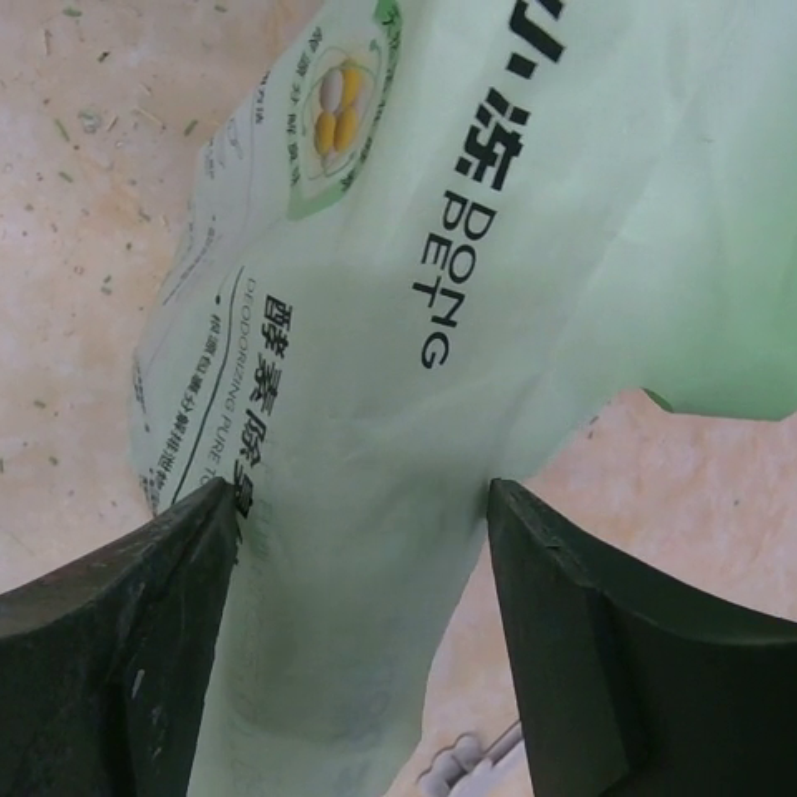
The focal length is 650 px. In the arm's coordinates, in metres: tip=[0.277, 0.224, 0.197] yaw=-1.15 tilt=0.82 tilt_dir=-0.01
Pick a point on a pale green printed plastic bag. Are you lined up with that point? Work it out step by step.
Pale green printed plastic bag: pixel (479, 216)
Where the gripper would land if lowered straight down: (365, 492)
Gap right in the picture ≈ 0.011 m
Gap up in the picture ≈ 0.059 m
Picture right, in the arm's axes = (cos(yaw), sin(yaw)) = (cos(-1.15), sin(-1.15)) = (0.408, -0.913)
Picture up, in the arm's axes = (-sin(yaw), cos(yaw)) = (0.913, 0.408)
Move = gap right × picture right + gap up × picture up = 0.011 × (0.408, -0.913) + 0.059 × (0.913, 0.408) = (0.058, 0.014) m
New position = tip + move = (0.277, 0.224) + (0.058, 0.014) = (0.335, 0.238) m
Length of the move = √(0.058² + 0.014²) = 0.060 m
Lined up (within 0.02 m)? 0.060 ≥ 0.02, so no
